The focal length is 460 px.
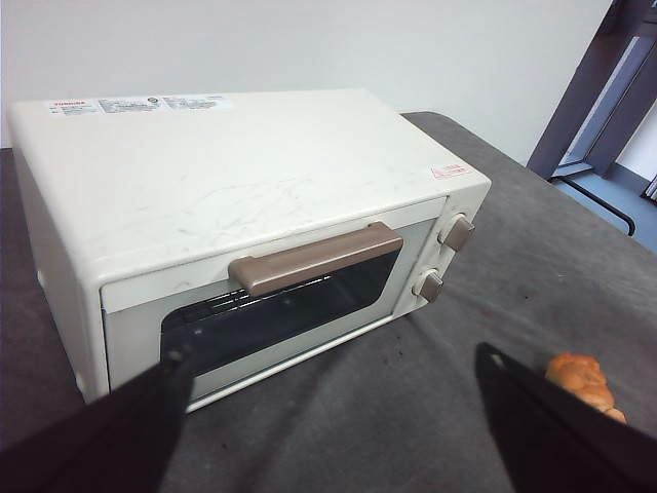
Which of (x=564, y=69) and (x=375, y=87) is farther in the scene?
(x=564, y=69)

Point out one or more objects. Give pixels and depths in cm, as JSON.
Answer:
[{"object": "oven", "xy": [237, 216], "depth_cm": 30.6}, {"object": "bread", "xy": [584, 383], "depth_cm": 48.7}]

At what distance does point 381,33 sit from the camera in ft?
2.922

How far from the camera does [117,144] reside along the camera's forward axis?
332 millimetres

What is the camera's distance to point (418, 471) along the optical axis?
422 mm

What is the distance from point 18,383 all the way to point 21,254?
16.5cm

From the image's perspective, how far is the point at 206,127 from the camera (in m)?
0.382

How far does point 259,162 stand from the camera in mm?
363

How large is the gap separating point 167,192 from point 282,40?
0.560 meters

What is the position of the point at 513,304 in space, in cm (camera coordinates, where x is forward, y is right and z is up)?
(64.6, 24.5, -8.0)

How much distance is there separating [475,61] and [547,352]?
794mm

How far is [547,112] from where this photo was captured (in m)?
1.523

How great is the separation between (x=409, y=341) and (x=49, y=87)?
22.13 inches

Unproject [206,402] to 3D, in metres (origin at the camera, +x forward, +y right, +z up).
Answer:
(0.393, -0.109, -0.131)

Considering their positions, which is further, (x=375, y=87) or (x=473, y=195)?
(x=375, y=87)

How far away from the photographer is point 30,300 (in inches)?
18.00

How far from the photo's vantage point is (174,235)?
27.7 centimetres

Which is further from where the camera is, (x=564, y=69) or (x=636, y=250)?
(x=564, y=69)
